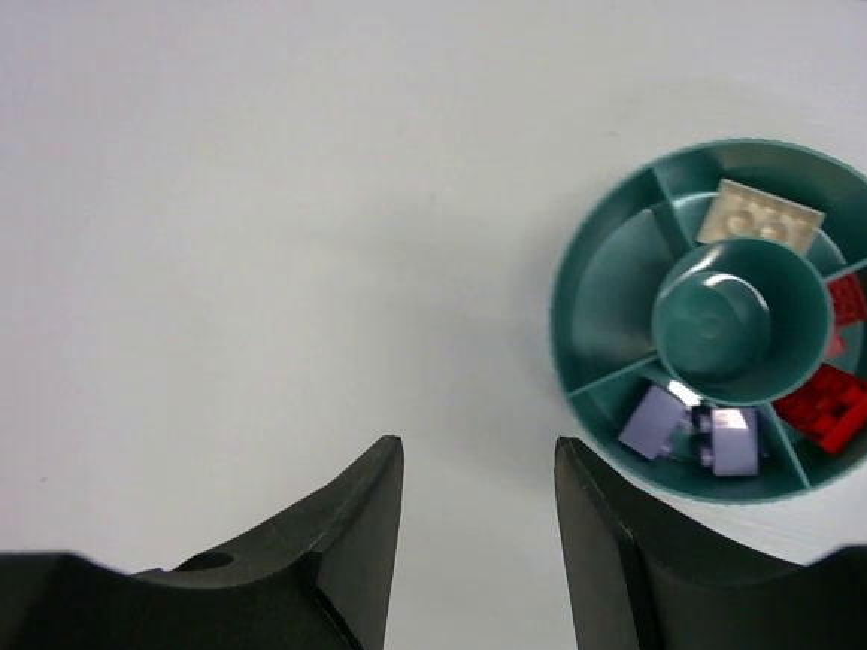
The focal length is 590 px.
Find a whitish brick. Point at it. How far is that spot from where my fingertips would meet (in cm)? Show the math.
Where the fingertips would meet: at (477, 450), depth: about 14.9 cm
Whitish brick: at (764, 216), depth: about 27.6 cm
Ahead = object depth - fingertip depth = 27.6 - 14.9 = 12.7 cm
Right of the fingertips: about 13.4 cm
Down from the fingertips: about -9.2 cm
Total distance = sqrt(ahead^2 + right^2 + down^2) = sqrt(12.7^2 + 13.4^2 + (-9.2)^2) = 20.6 cm
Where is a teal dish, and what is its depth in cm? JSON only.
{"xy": [558, 321], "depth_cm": 27.3}
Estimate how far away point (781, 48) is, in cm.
31.5
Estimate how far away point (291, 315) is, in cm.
38.9
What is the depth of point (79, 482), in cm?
43.6
